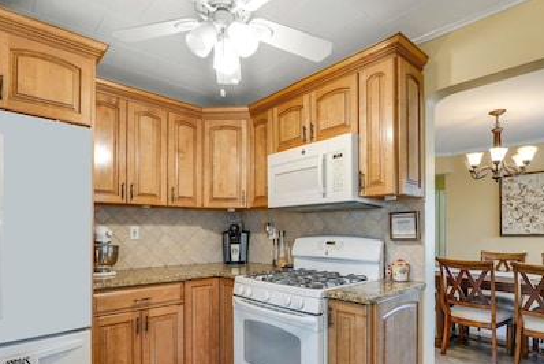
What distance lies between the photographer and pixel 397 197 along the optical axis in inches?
82.9

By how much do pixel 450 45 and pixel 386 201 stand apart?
995mm

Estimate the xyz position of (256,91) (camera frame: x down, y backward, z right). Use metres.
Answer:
(-0.77, -3.12, -0.13)

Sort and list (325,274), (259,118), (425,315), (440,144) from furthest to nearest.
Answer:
(440,144) > (259,118) > (325,274) > (425,315)

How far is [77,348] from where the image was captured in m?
1.69

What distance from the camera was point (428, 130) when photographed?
2188 millimetres

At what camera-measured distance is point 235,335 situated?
2.25 m

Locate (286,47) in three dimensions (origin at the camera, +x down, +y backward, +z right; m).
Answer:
(-0.62, -1.71, 0.07)

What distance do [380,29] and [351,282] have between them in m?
1.55

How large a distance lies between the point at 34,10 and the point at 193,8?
2.90ft

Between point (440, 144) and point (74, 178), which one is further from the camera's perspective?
point (440, 144)

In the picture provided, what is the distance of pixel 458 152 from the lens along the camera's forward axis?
5.35 metres

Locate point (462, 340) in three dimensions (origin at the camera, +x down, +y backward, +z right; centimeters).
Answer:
(171, -341, 206)

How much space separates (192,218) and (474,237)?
4231 mm

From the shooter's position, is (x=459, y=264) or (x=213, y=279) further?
(x=459, y=264)

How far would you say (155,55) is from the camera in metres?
2.50

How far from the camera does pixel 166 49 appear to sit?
2421 millimetres

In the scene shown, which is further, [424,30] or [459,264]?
[459,264]

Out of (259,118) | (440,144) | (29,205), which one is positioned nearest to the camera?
(29,205)

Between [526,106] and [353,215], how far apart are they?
7.60ft

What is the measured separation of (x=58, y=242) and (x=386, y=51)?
80.1 inches

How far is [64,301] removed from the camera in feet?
5.53

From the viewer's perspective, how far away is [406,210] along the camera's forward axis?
218cm
